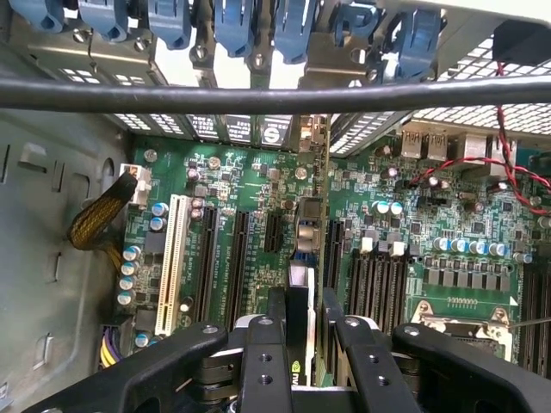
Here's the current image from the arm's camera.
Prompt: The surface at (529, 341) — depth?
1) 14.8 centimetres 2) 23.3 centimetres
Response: 2)

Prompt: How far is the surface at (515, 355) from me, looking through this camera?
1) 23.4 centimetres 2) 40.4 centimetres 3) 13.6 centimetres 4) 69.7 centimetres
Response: 1)

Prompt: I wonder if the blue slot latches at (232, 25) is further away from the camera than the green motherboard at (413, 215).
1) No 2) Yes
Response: 1)

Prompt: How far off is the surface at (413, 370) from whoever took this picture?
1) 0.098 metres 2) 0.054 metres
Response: 1)

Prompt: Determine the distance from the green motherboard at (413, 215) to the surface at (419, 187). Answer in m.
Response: 0.020 metres.

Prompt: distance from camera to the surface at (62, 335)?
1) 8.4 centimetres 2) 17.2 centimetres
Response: 2)

